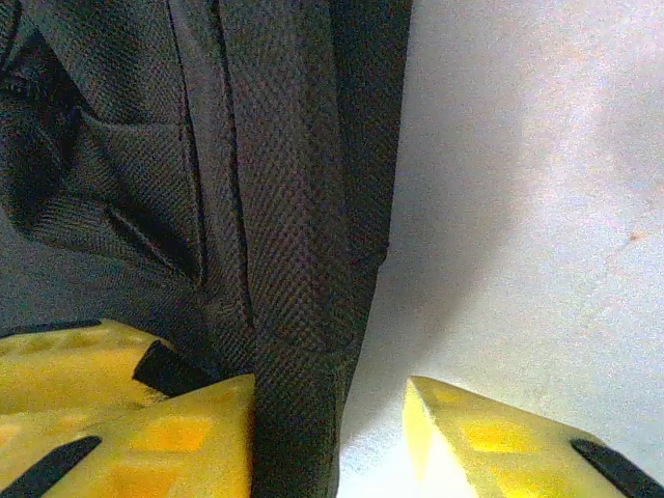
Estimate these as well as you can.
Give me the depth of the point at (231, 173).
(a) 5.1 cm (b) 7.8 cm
(b)
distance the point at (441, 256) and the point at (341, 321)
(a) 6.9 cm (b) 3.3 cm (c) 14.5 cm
(b)
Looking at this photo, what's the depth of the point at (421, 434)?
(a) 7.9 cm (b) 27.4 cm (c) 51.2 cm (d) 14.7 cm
(a)
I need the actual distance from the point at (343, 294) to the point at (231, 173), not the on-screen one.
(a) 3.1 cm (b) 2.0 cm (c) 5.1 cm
(a)
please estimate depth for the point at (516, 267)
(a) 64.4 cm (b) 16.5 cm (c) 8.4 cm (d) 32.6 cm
(c)
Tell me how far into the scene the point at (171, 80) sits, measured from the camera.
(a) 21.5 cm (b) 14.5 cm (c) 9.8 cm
(c)
